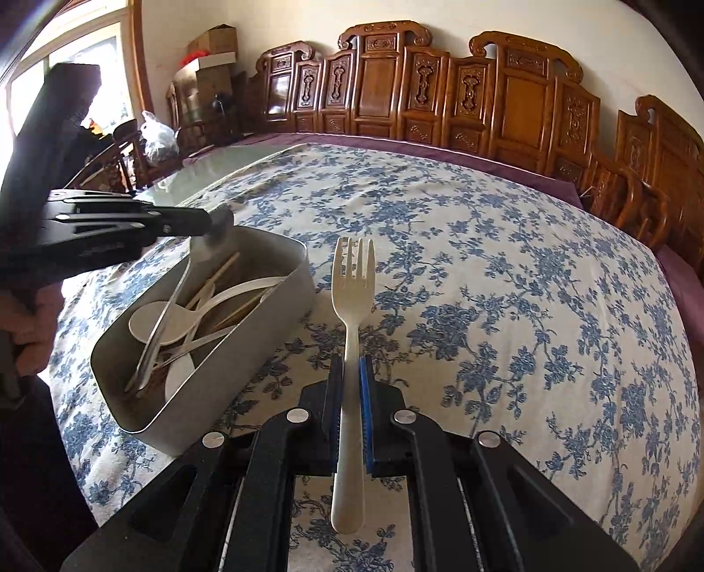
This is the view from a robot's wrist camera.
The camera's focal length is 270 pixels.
Does the gap between the lens and pixel column 304, row 167 exceed 32 cm? True or false?

true

From where this photo was taken, how far away is pixel column 352, row 394? Measure in cm.

~11.7 cm

Calculate the distance from pixel column 477, row 337 to pixel column 304, row 167. Measure in cm.

~49.8 cm

Find the distance between pixel column 270, row 433 and the camera. Measure in cm.

~6.9 cm

Depth of pixel column 364, row 98 from the viewer? Measure in cm.

~111.2 cm

Calculate the distance from pixel column 364, row 98 to pixel column 558, row 229. Measure in cm.

~121.6 cm

Need the closer of pixel column 477, row 337 and pixel column 558, row 229 to the camera.

pixel column 477, row 337

